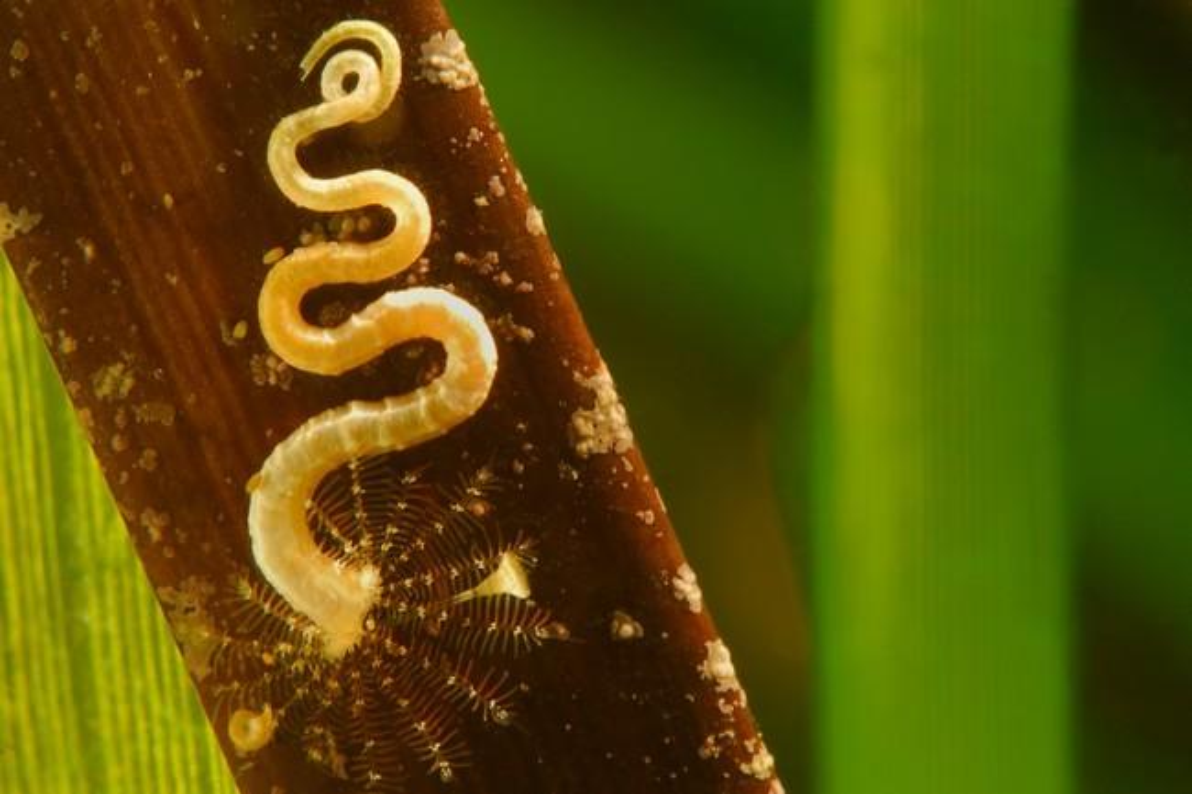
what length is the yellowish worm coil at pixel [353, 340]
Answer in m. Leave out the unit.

0.011

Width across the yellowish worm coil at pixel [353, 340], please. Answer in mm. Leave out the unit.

4

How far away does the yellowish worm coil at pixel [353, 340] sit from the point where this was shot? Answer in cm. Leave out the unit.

2.9

